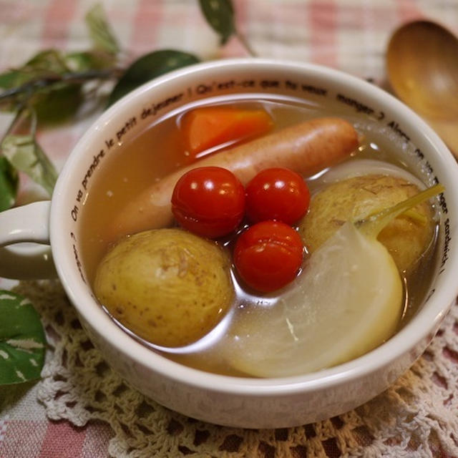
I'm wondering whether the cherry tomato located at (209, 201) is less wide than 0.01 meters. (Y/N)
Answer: N
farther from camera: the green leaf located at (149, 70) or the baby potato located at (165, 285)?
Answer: green leaf
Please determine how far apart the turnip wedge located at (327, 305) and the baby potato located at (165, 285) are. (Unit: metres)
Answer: 0.049
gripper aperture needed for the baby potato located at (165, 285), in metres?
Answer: 0.042
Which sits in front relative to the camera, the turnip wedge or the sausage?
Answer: turnip wedge
